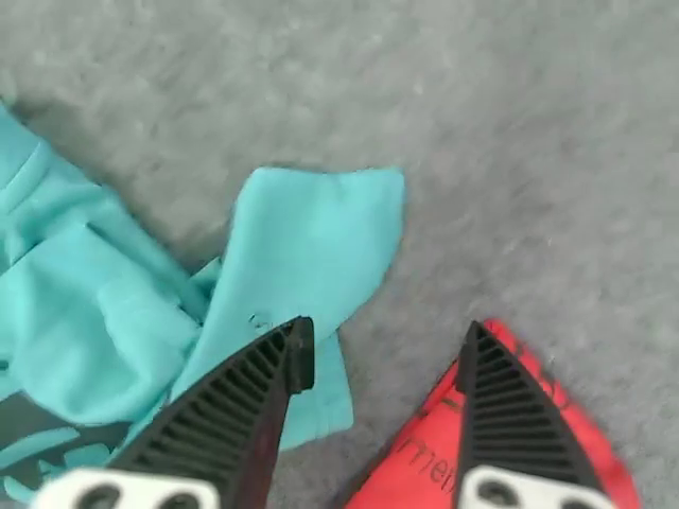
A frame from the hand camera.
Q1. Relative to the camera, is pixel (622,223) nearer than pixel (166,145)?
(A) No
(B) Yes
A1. (A) No

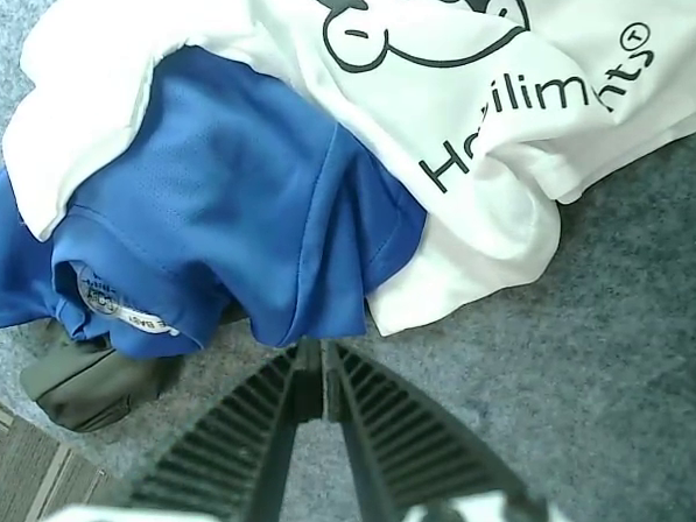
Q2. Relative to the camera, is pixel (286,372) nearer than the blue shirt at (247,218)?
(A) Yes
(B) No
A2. (A) Yes

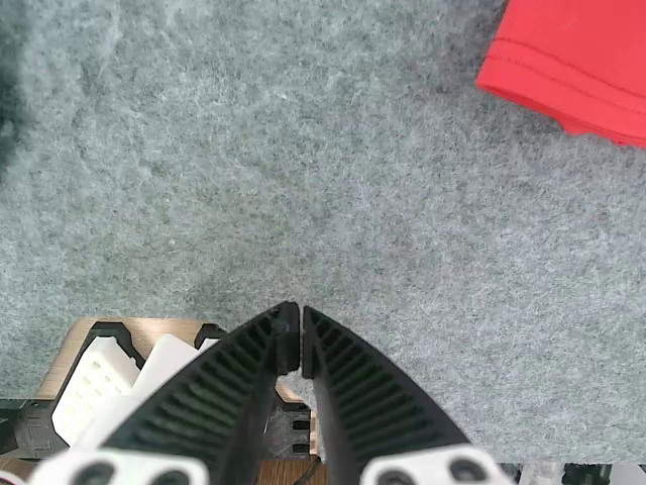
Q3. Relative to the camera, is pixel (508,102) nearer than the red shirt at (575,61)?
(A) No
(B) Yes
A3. (A) No

